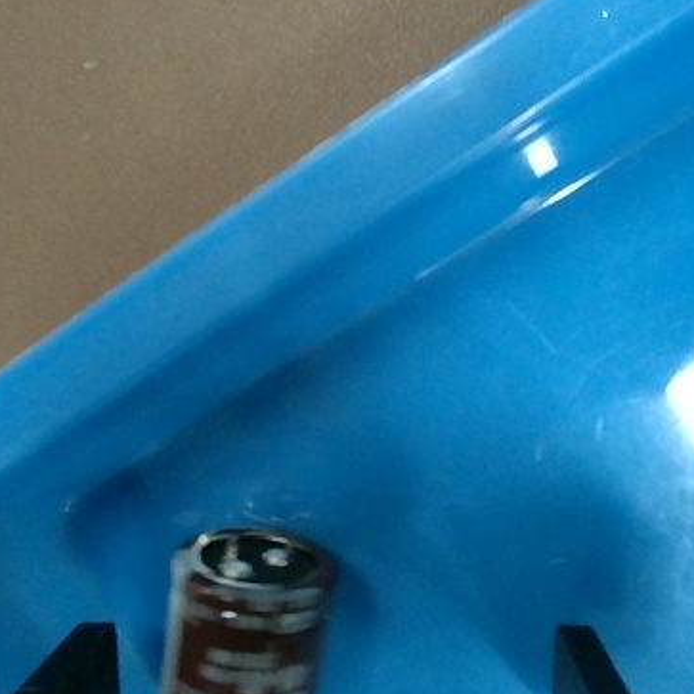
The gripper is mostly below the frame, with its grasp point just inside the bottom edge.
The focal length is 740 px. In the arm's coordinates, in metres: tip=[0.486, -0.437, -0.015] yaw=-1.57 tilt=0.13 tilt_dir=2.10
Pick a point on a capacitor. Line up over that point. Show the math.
Capacitor: pixel (247, 673)
Going straight down, the gripper lands at: (336, 665)
Offset right in the picture ≈ -0.007 m
Offset up in the picture ≈ 0.020 m
Picture right, in the arm's axes = (cos(yaw), sin(yaw)) = (cos(-1.57), sin(-1.57)) = (0.001, -1.000)
Picture up, in the arm's axes = (-sin(yaw), cos(yaw)) = (1.000, 0.001)
Move = offset right · picture right + offset up · picture up = -0.007 · (0.001, -1.000) + 0.020 · (1.000, 0.001) = (0.020, 0.007) m
New position = tip + move = (0.486, -0.437) + (0.020, 0.007) = (0.506, -0.430) m
Distance to move = √(0.020² + 0.007²) = 0.021 m
Lined up before moving (within 0.02 m)? 0.021 ≥ 0.02, so no
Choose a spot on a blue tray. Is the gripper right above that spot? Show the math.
Blue tray: pixel (664, 241)
Going straight down, the gripper lands at: (336, 665)
Offset right in the picture ≈ 0.064 m
Offset up in the picture ≈ 0.091 m
Picture right, in the arm's axes = (cos(yaw), sin(yaw)) = (cos(-1.57), sin(-1.57)) = (0.001, -1.000)
Picture up, in the arm's axes = (-sin(yaw), cos(yaw)) = (1.000, 0.001)
Move = offset right · picture right + offset up · picture up = 0.064 · (0.001, -1.000) + 0.091 · (1.000, 0.001) = (0.091, -0.064) m
New position = tip + move = (0.486, -0.437) + (0.091, -0.064) = (0.577, -0.501) m
Distance to move = √(0.091² + (-0.064)²) = 0.111 m
Lined up (within 0.02 m)? 0.111 ≥ 0.02, so no
